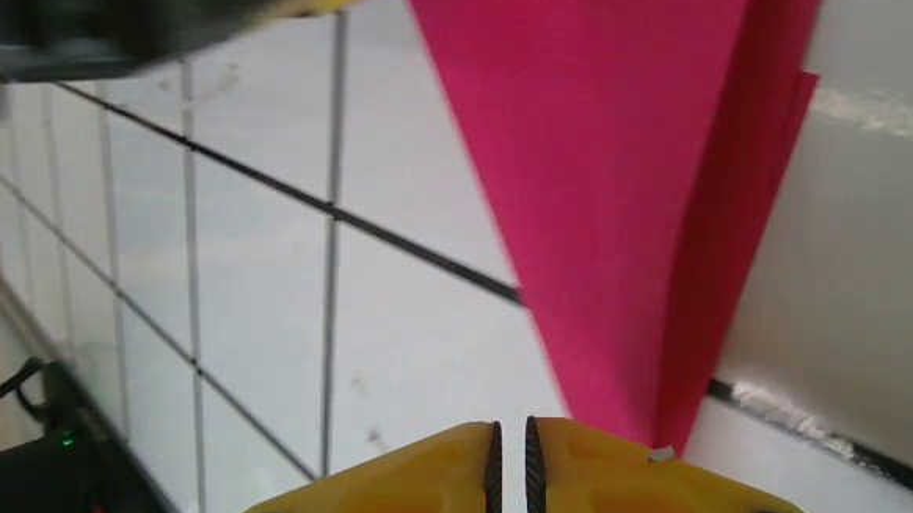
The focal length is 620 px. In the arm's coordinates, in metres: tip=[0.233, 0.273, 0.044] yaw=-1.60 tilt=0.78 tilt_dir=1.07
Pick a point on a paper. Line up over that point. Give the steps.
Paper: pixel (628, 123)
Where the gripper would land: (639, 379)
Offset right in the picture ≈ -0.001 m
Offset up in the picture ≈ 0.049 m
Picture right, in the arm's axes = (cos(yaw), sin(yaw)) = (cos(-1.60), sin(-1.60)) = (-0.029, -1.000)
Picture up, in the arm's axes = (-sin(yaw), cos(yaw)) = (1.000, -0.029)
Move = offset right × picture right + offset up × picture up = -0.001 × (-0.029, -1.000) + 0.049 × (1.000, -0.029) = (0.049, 0.000) m
Goal = tip + move = (0.233, 0.273) + (0.049, 0.000) = (0.282, 0.273) m
Distance to move = √(0.049² + 0.000²) = 0.049 m
Lined up already (within 0.02 m)? 0.049 ≥ 0.02, so no
